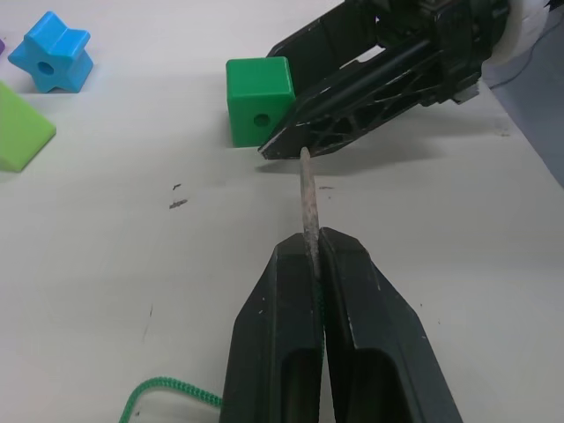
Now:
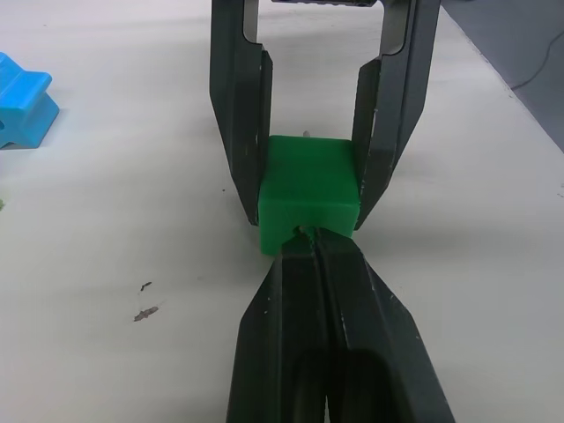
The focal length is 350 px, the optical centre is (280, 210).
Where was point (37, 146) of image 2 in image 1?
[78, 91]
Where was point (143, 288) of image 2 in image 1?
[174, 188]
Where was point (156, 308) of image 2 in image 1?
[185, 200]
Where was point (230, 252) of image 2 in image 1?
[241, 165]
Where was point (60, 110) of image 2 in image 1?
[94, 65]
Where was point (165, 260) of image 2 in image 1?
[190, 170]
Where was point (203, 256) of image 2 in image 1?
[220, 167]
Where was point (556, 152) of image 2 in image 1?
[498, 105]
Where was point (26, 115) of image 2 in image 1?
[73, 62]
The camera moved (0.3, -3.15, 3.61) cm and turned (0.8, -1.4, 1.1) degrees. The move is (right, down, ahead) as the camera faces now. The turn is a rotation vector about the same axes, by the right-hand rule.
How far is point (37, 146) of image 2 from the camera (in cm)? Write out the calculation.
Same point in image 1: (78, 91)
Lens distortion: small
With the camera's turn undone = (78, 91) rotated by (-0.8, 1.4, -1.1) degrees = (88, 102)
Disparity in x = 88 - 37 = 51 px
Pixels from centre = 88 - 280 = -192 px
Depth = (focal length * move right - pixels from centre * move ahead) / disparity = (350 * 0.3 - (-192) * 3.61) / 51 = (105 - (-693.12)) / 51 = 798.12 / 51 = 15.6 cm
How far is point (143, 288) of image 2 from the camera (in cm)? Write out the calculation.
Same point in image 1: (174, 188)
Lens distortion: small
With the camera's turn undone = (174, 188) rotated by (-0.8, 1.4, -1.1) degrees = (183, 195)
Disparity in y = 195 - 288 = -93 px
Pixels from centre = 195 - 210 = -15 px
Depth = (focal length * move down - pixels from centre * move ahead) / disparity = (350 * (-3.15) - (-15) * 3.61) / (-93) = (-1102.5 - (-54.15)) / (-93) = -1048.35 / (-93) = 11.3 cm
